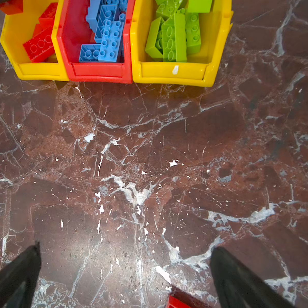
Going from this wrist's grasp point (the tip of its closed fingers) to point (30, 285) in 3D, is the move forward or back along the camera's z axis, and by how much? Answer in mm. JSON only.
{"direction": "back", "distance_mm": 18}

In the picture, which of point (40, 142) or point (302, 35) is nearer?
point (302, 35)

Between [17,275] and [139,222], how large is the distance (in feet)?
0.74

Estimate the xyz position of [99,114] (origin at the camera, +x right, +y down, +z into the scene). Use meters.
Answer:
(-0.102, -0.068, 0.311)

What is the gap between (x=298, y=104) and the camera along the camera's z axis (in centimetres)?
28.2

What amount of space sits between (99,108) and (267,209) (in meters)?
0.30

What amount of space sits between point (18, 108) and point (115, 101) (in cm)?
22.4

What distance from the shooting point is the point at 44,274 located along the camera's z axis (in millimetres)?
286

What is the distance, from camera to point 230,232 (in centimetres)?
26.9

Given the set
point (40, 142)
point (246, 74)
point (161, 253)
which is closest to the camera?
point (161, 253)

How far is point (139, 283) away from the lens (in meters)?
0.27

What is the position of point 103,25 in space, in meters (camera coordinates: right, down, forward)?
(-0.092, -0.218, 0.304)

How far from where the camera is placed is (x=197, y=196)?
10.97 inches

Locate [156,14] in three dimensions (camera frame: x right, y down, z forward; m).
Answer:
(0.001, -0.220, 0.298)

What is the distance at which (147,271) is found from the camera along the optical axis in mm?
272

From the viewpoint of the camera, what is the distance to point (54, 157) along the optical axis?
0.31 meters

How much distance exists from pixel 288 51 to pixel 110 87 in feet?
0.90

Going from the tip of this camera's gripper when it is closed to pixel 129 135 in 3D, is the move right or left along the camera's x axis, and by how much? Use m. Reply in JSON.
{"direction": "left", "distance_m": 0.028}

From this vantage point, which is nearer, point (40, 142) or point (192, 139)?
point (192, 139)

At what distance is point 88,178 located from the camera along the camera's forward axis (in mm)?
299

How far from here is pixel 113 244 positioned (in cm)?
28.1

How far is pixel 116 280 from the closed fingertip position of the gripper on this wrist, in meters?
0.23

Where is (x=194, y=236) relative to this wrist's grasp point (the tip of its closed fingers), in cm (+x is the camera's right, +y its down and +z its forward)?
(7.4, 6.3, 17.9)

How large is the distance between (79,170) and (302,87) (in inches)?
14.21

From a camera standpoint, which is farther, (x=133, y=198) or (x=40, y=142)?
(x=40, y=142)

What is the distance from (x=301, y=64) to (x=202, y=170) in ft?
0.64

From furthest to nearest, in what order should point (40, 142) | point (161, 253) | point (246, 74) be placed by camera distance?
point (40, 142) → point (246, 74) → point (161, 253)
